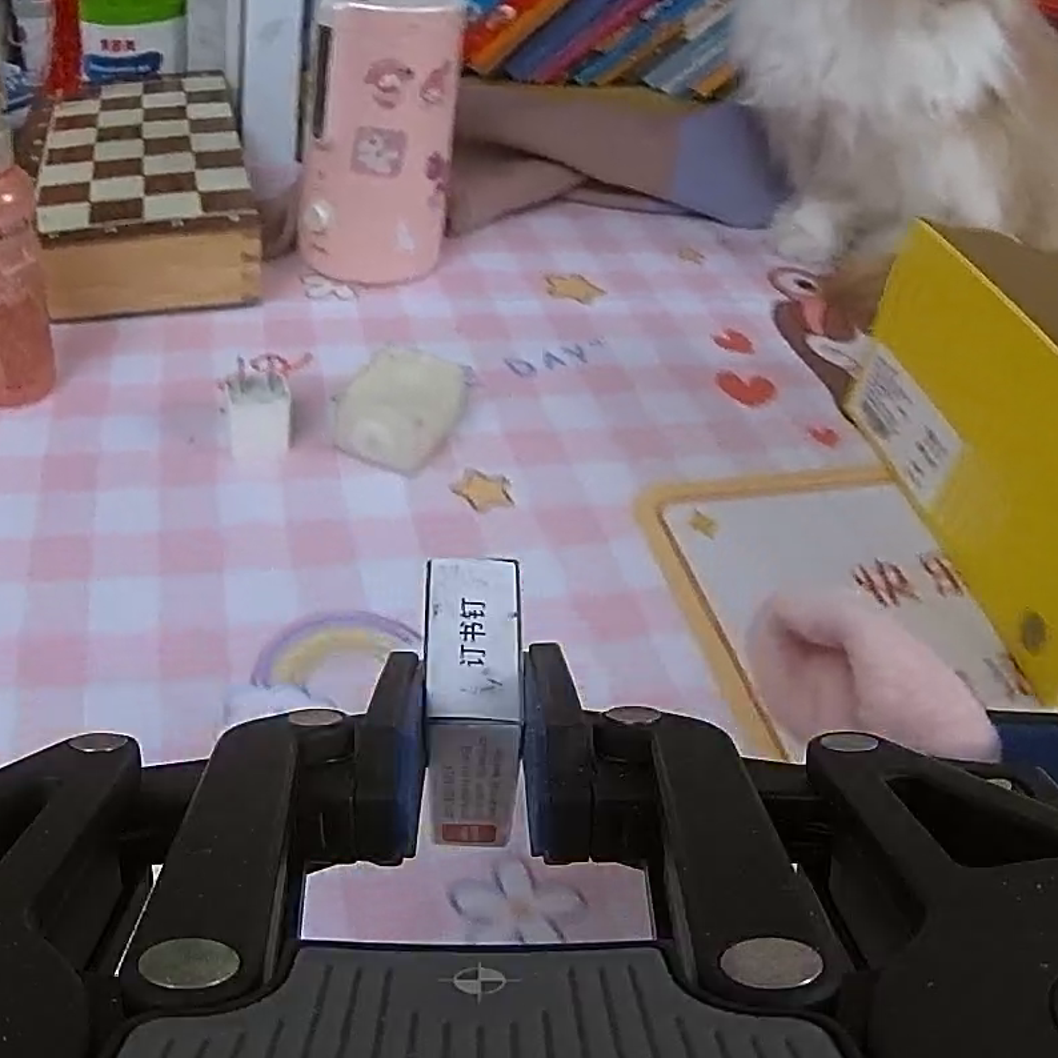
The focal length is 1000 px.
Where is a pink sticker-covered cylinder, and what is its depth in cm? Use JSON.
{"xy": [381, 87], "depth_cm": 48.7}
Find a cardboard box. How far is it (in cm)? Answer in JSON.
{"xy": [1010, 375], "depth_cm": 38.5}
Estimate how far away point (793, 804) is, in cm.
8.9
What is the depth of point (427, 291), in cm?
56.1
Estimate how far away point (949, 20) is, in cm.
51.6
